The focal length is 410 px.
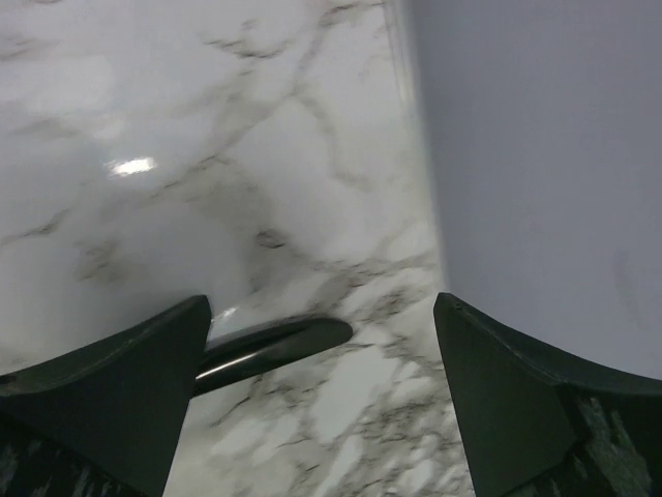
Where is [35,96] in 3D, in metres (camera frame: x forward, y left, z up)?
(0.115, 0.085, 0.044)

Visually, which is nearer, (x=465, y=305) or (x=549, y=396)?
(x=549, y=396)

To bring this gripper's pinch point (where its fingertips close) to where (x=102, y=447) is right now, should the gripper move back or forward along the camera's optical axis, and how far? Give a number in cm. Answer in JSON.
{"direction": "back", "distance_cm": 6.4}

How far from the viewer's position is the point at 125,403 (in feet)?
0.31

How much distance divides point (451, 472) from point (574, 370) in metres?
0.24

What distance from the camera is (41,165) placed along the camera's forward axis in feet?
0.39

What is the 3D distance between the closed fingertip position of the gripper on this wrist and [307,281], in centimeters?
3.2

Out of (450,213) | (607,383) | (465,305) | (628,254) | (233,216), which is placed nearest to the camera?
(607,383)

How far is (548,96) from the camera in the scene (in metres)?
0.17

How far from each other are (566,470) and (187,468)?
0.15m

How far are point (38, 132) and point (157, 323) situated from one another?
0.07 metres

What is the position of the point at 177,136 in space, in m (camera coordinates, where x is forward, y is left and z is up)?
(0.138, 0.053, 0.039)

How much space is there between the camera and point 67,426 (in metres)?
0.07

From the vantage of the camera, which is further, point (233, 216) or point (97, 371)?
point (233, 216)

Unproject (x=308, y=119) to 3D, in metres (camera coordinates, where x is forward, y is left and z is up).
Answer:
(0.165, 0.010, 0.053)

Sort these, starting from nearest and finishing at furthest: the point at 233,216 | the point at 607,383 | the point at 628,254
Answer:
the point at 607,383 < the point at 233,216 < the point at 628,254

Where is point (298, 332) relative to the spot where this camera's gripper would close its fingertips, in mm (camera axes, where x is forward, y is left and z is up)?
(27, 9, -16)

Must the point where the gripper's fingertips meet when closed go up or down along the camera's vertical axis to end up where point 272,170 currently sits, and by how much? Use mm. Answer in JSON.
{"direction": "up", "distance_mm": 51}

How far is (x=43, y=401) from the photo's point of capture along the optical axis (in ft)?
0.22

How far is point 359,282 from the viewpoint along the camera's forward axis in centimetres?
19.7

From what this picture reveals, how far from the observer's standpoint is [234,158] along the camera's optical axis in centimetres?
15.1

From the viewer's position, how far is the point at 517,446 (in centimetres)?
8.2

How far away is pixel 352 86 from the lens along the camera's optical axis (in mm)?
173

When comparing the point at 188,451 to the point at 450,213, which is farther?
the point at 450,213

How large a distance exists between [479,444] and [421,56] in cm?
17.1

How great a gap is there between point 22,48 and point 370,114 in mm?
125
